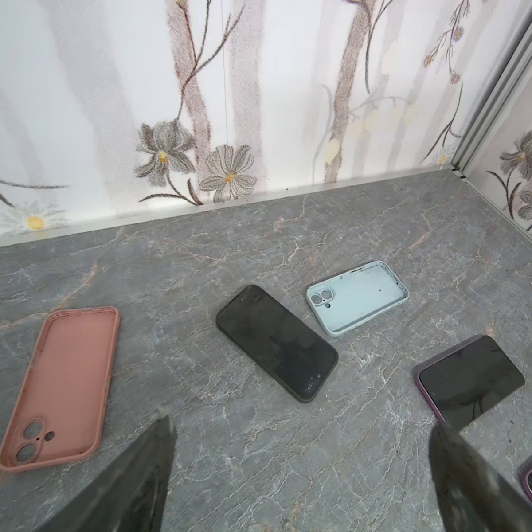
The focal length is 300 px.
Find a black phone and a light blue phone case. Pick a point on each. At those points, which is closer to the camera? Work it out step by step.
Black phone: pixel (290, 351), depth ≈ 35.8 cm
Light blue phone case: pixel (355, 296), depth ≈ 43.4 cm
Compare the depths: 35.8 < 43.4
Answer: black phone
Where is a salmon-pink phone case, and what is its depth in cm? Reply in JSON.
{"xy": [53, 433], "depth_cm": 27.8}
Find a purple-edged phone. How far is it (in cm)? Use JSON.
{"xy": [470, 375], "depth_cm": 37.8}
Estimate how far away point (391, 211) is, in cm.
57.7
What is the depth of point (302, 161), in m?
0.573
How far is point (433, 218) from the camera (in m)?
0.584
